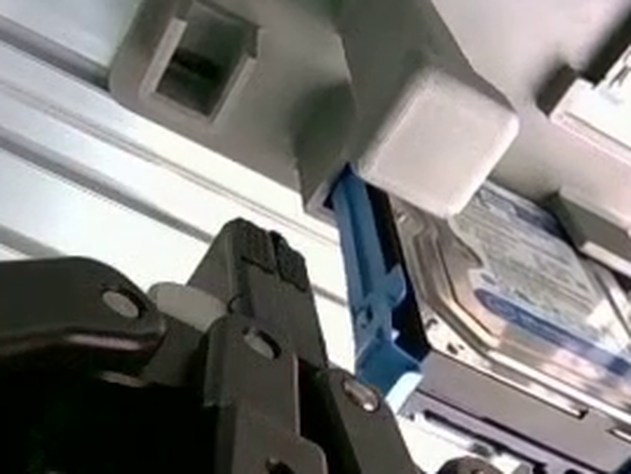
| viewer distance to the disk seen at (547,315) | 0.277m. |
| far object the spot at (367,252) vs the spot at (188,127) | The spot at (188,127). |
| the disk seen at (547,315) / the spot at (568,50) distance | 0.116m. |
